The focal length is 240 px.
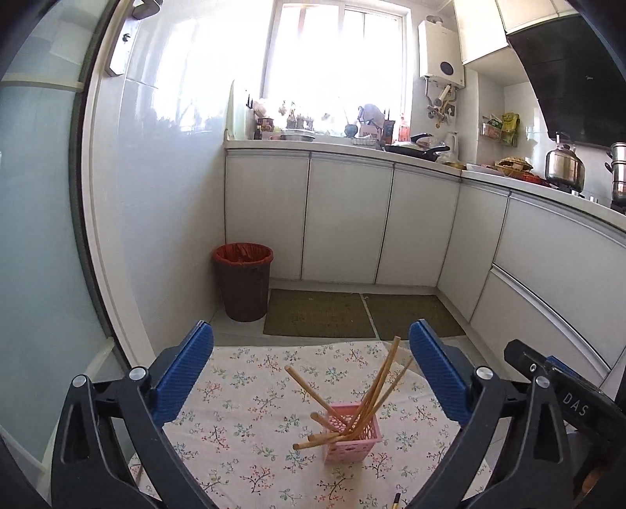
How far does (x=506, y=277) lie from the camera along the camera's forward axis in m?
0.738

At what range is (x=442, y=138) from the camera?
144.3cm

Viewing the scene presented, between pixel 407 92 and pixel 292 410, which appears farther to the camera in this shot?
pixel 407 92

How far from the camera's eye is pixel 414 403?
0.412 meters

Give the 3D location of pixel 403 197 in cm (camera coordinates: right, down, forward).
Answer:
(44.9, -28.6, 111.0)

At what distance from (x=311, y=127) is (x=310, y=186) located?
2.353 ft

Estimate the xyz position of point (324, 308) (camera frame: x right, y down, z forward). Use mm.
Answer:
(59, 263, 1184)

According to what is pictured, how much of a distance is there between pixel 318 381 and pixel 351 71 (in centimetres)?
191.1

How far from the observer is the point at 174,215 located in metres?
0.647

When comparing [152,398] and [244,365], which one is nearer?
[152,398]

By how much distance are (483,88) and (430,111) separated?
0.482m

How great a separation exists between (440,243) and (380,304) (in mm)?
478

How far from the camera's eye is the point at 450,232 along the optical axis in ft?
3.870

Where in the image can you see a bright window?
[336, 54]

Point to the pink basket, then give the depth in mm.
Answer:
(352, 436), 295 mm

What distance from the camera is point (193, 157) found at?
0.705 metres

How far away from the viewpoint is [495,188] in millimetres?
803

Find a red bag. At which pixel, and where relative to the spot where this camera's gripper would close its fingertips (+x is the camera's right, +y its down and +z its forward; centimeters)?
(244, 252), offset (-32.6, -5.0, 98.7)

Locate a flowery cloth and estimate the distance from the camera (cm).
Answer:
[250,396], 41.5 cm

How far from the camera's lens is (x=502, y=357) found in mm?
689

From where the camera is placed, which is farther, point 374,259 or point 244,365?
point 374,259

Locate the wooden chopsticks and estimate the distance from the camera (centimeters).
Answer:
[375, 387], 31.6 centimeters
